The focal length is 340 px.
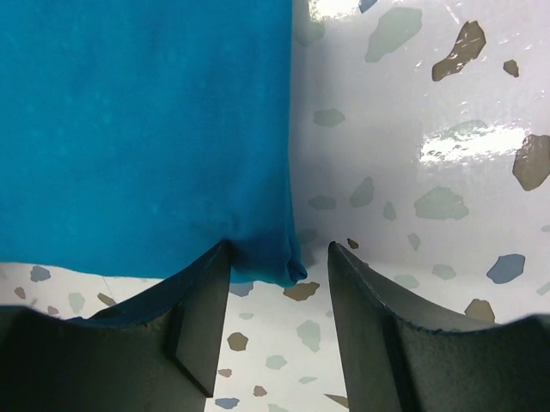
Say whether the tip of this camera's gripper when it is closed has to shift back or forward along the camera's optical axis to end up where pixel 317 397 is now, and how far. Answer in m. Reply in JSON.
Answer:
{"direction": "forward", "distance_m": 0.051}

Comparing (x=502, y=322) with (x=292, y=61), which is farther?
(x=502, y=322)

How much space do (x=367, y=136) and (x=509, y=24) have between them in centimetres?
5.4

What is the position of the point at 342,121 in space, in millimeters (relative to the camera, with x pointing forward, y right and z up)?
(128, 23, 34)

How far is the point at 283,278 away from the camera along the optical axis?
152mm

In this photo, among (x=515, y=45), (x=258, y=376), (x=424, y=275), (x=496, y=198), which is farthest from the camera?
(x=258, y=376)

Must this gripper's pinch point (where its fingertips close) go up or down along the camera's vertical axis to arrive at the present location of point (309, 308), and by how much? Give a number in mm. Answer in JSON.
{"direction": "down", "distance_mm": 31}

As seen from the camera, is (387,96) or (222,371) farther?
(222,371)

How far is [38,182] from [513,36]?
0.664ft

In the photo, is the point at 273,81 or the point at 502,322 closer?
the point at 273,81

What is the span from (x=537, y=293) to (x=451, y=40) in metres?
0.108

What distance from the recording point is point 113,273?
0.176 meters

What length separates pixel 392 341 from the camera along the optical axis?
65mm

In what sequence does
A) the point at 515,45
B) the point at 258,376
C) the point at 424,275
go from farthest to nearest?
the point at 258,376
the point at 424,275
the point at 515,45

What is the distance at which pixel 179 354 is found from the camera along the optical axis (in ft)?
0.246

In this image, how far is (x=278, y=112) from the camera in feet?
0.404

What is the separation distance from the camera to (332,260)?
0.456 feet

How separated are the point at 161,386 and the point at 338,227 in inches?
3.85

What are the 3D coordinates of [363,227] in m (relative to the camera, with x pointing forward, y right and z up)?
(0.145, 0.035, -0.007)

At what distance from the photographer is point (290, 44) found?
0.372 ft

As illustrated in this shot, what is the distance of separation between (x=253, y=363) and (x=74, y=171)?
142 millimetres

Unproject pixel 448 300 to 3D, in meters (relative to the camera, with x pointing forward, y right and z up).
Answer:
(0.151, 0.075, -0.040)

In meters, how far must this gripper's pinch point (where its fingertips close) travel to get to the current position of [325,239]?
0.022

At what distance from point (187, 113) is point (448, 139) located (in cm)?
9.8

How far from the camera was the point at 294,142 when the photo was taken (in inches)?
5.33

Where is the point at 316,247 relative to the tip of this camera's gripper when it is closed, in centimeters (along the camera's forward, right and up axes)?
(0.5, 1.7, 0.1)

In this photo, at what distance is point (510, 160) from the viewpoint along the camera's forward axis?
120 millimetres
